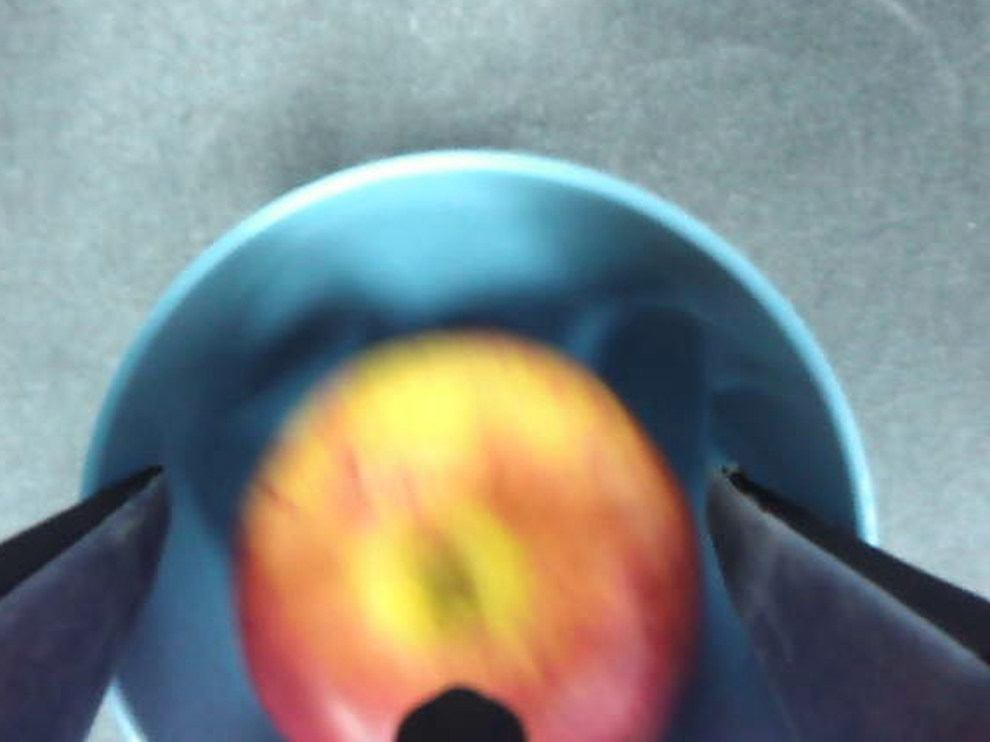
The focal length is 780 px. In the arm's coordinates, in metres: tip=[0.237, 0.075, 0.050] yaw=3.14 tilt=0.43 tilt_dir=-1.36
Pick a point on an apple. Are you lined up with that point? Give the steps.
Apple: at (467, 546)
Going straight down, the gripper lands at: (448, 488)
Error right in the image ≈ 0.005 m
Error up in the image ≈ -0.005 m
Image right, in the arm's axes = (cos(yaw), sin(yaw)) = (cos(3.14), sin(3.14)) = (-1.000, 0.002)
Image up, in the arm's axes = (-sin(yaw), cos(yaw)) = (-0.002, -1.000)
Move = error right * image right + error up * image up = 0.005 * (-1.000, 0.002) + (-0.005) * (-0.002, -1.000) = (-0.005, 0.005) m
Goal = tip + move = (0.237, 0.075) + (-0.005, 0.005) = (0.232, 0.080) m
Length of the move = sqrt((-0.005)^2 + 0.005^2) = 0.007 m
Lined up (within 0.02 m)? 0.007 < 0.02, so yes
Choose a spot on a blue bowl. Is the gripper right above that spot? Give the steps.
Blue bowl: at (451, 229)
Going straight down, the gripper lands at: (448, 488)
Error right in the image ≈ 0.000 m
Error up in the image ≈ 0.045 m
Image right, in the arm's axes = (cos(yaw), sin(yaw)) = (cos(3.14), sin(3.14)) = (-1.000, 0.002)
Image up, in the arm's axes = (-sin(yaw), cos(yaw)) = (-0.002, -1.000)
Move = error right * image right + error up * image up = 0.000 * (-1.000, 0.002) + 0.045 * (-0.002, -1.000) = (0.000, -0.045) m
Goal = tip + move = (0.237, 0.075) + (0.000, -0.045) = (0.237, 0.030) m
Length of the move = sqrt(0.000^2 + (-0.045)^2) = 0.045 m
Lined up (within 0.02 m)? 0.045 >= 0.02, so no
